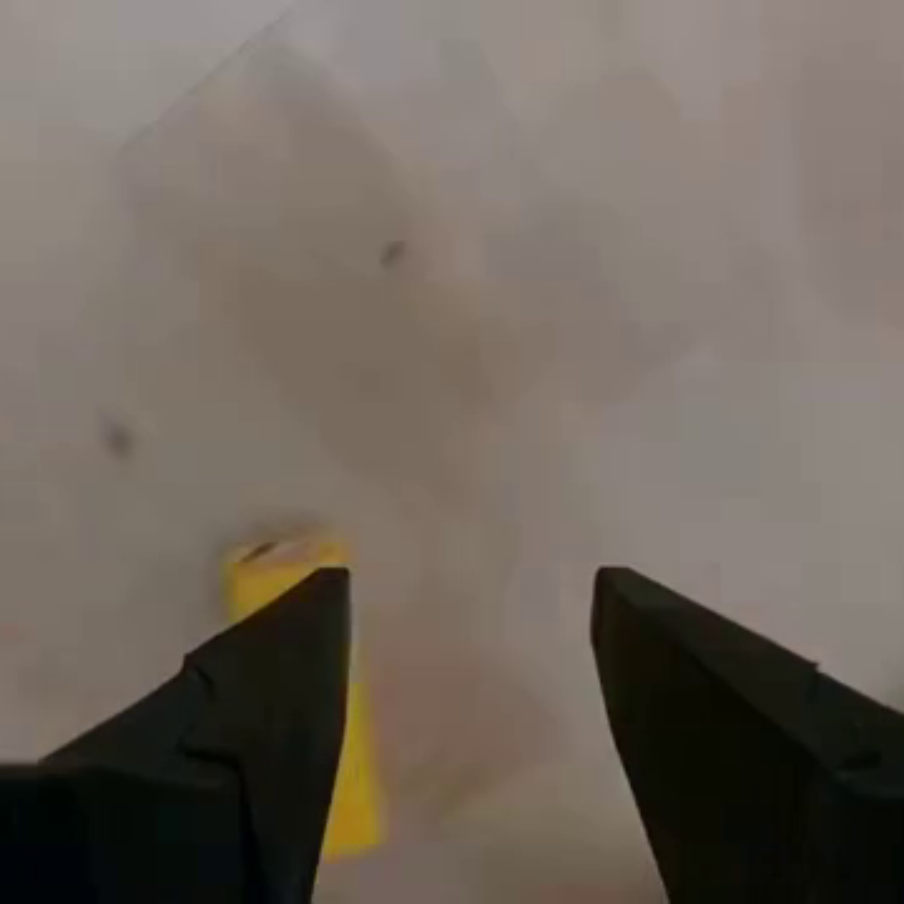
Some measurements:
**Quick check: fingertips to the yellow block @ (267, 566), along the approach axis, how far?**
Roughly 5.6 cm.

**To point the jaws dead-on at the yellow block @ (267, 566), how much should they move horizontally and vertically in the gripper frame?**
It's 3.9 cm to the left and 2.6 cm down.

